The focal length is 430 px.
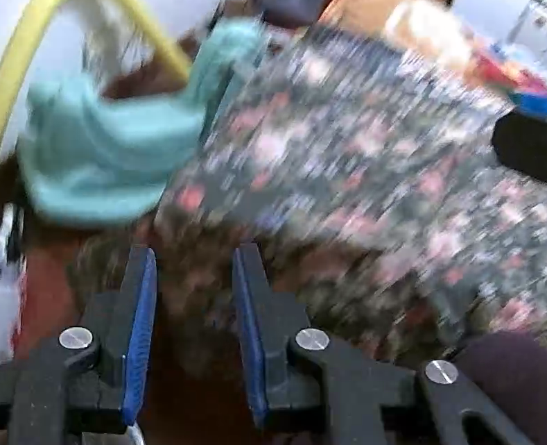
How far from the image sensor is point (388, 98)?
70.6cm

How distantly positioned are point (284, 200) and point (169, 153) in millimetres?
572

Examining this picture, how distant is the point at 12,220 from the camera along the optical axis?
825mm

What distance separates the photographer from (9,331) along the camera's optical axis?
650 millimetres

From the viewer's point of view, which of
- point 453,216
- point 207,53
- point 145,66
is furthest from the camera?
point 145,66

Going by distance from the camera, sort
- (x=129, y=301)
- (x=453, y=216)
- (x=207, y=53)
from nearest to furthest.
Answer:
(x=129, y=301), (x=453, y=216), (x=207, y=53)

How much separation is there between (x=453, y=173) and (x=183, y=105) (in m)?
0.640

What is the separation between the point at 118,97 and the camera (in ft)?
4.068

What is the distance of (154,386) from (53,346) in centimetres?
73.5

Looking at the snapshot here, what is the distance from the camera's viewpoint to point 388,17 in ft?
2.602

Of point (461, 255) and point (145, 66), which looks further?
point (145, 66)

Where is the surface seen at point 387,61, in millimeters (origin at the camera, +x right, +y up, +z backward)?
(225, 292, -744)

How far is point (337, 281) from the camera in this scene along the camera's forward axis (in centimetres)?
42.3

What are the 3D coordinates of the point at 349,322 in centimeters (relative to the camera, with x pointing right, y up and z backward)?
(8.0, -10.3, -42.6)

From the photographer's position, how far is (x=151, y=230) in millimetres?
402

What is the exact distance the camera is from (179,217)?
0.398 m

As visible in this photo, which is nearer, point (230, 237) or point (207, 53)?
point (230, 237)

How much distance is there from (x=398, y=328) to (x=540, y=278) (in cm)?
23.3

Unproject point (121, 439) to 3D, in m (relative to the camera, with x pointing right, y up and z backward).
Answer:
(-0.215, -0.346, -0.572)

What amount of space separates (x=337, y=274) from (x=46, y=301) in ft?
2.077

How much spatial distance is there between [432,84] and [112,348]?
78.0 cm

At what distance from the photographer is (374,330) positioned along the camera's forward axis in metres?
0.424

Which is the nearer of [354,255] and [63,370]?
[63,370]
